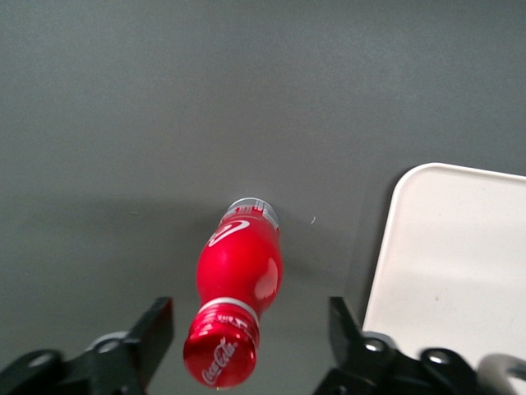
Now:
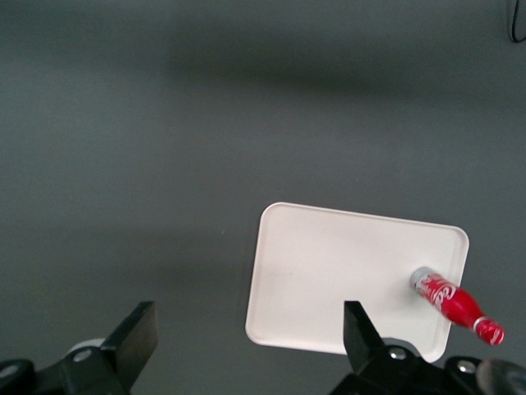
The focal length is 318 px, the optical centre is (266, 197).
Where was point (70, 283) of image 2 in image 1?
[36, 303]
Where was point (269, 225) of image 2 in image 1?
[409, 207]
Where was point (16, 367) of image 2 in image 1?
on the gripper
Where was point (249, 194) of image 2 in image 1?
[376, 145]
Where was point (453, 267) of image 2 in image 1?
out of view
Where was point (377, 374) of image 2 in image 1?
on the gripper
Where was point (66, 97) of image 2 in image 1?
out of view
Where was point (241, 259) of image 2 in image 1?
[350, 269]
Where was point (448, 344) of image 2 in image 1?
out of view
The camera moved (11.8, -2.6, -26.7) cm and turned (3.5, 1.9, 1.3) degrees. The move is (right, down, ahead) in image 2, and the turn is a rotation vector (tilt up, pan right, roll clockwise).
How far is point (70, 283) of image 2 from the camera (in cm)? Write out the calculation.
Same point in image 1: (36, 303)
Lens distortion: small
Corrected for the turn = (36, 303) rotated by (-3.5, -1.9, -1.3) degrees = (17, 334)
Shift in x = 17 − 70 = -53 px
Pixels from centre = 17 − 266 = -249 px
Depth = (focal length × move right − pixels from centre × move ahead) / shift = (318 × 11.8 − (-249) × (-26.7)) / (-53) = (3752.4 − 6648.3) / (-53) = -2895.9 / (-53) = 54.6 cm
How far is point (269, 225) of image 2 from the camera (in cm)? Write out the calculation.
Same point in image 1: (409, 207)
Lens distortion: small
Corrected for the turn = (409, 207) rotated by (-3.5, -1.9, -1.3) degrees = (397, 223)
Shift in x = 397 − 269 = 128 px
Pixels from centre = 397 − 266 = 131 px
Depth = (focal length × move right − pixels from centre × move ahead) / shift = (318 × 11.8 − 131 × (-26.7)) / 128 = (3752.4 − (-3497.7)) / 128 = 7250.1 / 128 = 56.6 cm
